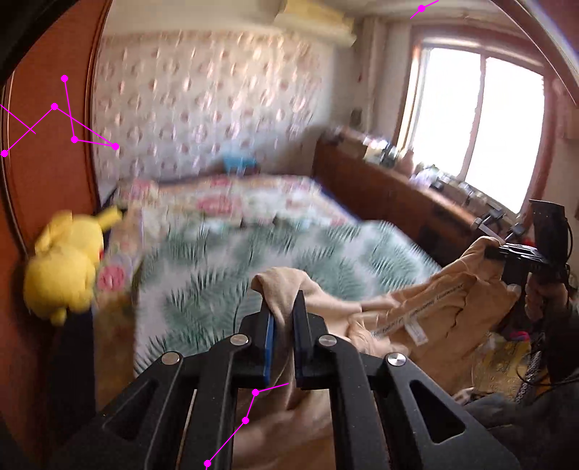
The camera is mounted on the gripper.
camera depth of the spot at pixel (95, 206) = 88.9cm
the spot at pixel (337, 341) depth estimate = 7.4cm
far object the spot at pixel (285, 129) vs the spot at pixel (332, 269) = the spot at pixel (285, 129)
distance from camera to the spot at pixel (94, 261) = 48.0cm
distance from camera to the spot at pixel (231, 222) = 100.5cm
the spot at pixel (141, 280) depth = 32.6cm
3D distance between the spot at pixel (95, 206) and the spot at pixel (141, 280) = 100.2cm
